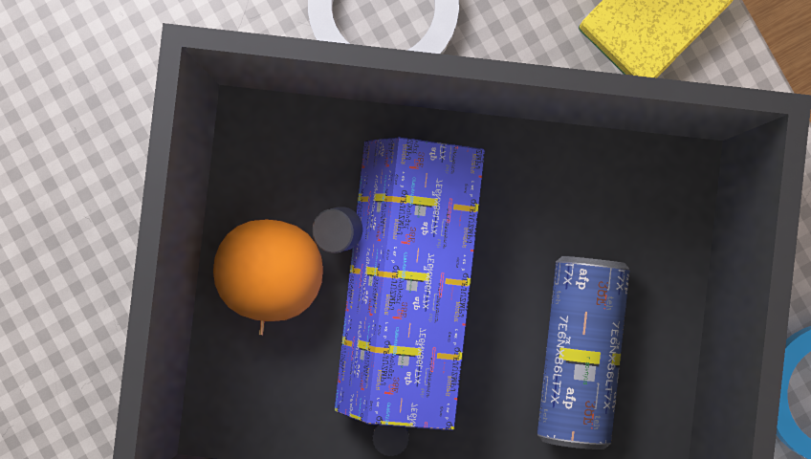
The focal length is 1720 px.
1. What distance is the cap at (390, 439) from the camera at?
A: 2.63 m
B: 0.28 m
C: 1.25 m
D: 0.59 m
C
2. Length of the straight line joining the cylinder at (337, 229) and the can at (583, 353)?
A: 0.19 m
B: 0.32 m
A
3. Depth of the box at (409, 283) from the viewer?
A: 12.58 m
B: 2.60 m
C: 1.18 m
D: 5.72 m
C
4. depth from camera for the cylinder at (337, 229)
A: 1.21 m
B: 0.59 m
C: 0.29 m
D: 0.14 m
A
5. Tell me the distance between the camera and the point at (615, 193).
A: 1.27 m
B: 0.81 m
A
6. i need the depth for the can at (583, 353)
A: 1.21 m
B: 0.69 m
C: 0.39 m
A
